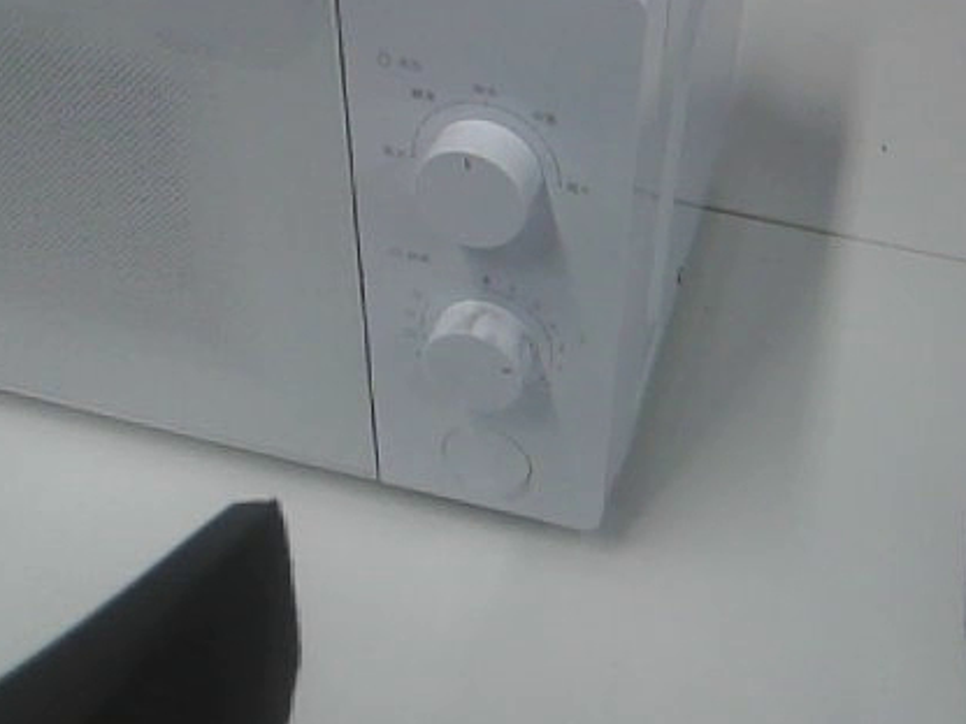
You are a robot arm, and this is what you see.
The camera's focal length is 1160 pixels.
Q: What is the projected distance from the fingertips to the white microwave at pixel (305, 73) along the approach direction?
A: approx. 25.6 centimetres
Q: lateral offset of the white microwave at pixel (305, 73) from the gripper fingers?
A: left 9.1 centimetres
